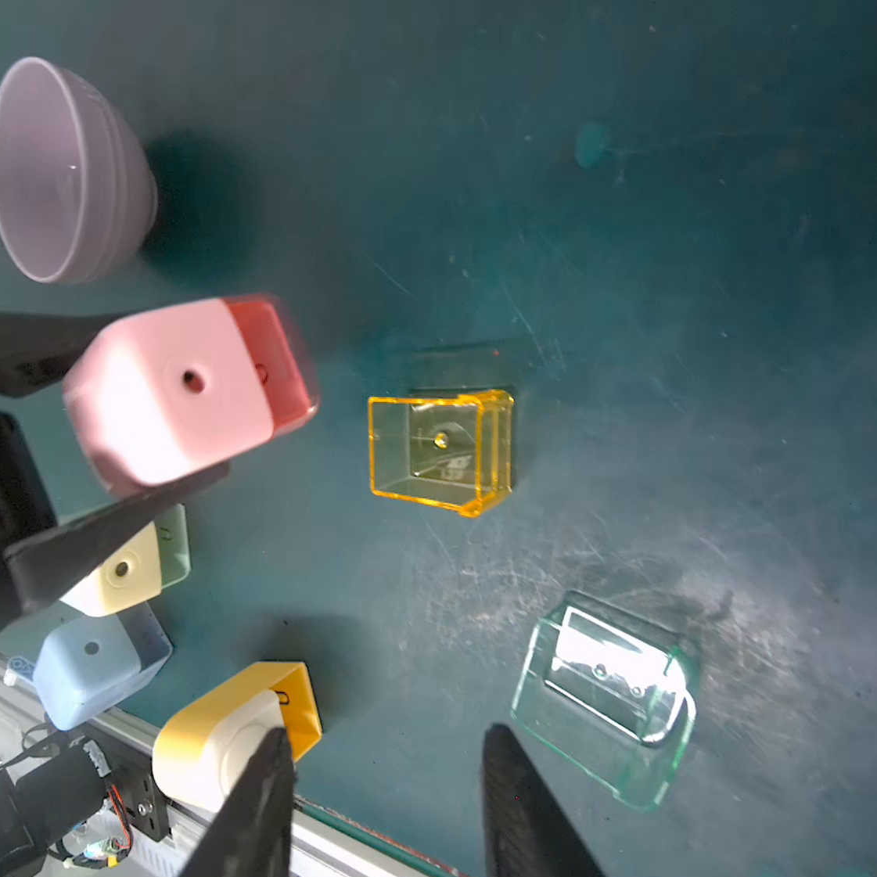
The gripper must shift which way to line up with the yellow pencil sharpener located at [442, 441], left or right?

right

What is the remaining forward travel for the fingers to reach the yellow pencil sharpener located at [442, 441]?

around 6.8 inches

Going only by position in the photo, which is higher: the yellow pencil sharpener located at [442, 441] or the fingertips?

the yellow pencil sharpener located at [442, 441]

